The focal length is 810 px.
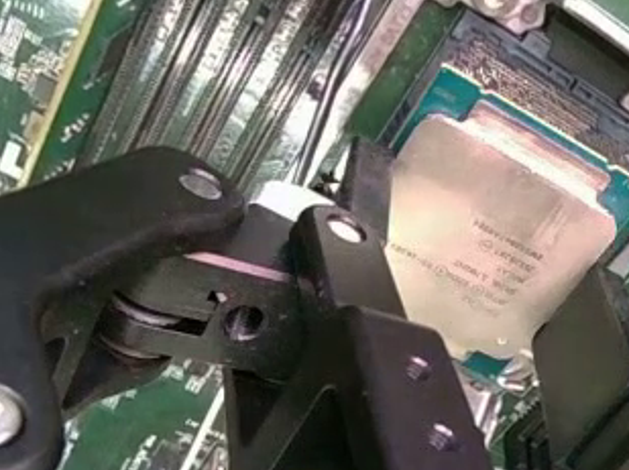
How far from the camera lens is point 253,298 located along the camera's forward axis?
4.15 inches

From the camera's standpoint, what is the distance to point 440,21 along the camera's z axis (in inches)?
6.12

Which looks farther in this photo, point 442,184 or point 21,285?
point 442,184

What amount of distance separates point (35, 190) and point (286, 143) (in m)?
0.082

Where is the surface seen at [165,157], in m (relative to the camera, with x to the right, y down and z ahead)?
(-0.019, -0.010, 0.111)

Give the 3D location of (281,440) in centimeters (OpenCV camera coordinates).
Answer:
(-0.4, 2.4, 9.4)

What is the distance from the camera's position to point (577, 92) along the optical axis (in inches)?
6.10

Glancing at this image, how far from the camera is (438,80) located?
0.143 metres

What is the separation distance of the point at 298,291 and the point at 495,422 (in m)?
0.108

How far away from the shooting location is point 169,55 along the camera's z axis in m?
0.164

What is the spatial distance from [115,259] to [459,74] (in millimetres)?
77

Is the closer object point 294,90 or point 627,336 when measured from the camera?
point 627,336

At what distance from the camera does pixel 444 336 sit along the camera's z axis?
0.157 metres

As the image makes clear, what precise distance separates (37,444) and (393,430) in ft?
0.099

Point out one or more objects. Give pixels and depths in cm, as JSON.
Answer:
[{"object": "cpu", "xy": [511, 220], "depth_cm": 14.4}, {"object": "open socket", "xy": [552, 92], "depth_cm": 15.6}]

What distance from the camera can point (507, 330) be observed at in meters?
0.155

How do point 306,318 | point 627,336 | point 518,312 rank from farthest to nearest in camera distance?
1. point 518,312
2. point 627,336
3. point 306,318

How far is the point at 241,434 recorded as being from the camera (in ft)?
0.344
